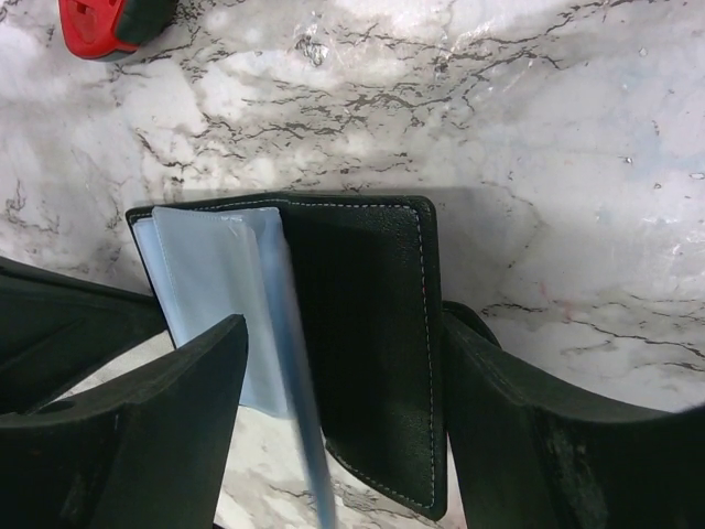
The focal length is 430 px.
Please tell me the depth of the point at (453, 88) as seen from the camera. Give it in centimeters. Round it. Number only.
12

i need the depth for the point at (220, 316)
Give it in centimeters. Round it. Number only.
18

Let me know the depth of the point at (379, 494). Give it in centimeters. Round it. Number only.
20

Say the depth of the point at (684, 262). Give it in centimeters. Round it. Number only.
11

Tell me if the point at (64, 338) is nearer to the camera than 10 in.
yes

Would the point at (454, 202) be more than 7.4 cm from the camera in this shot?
yes

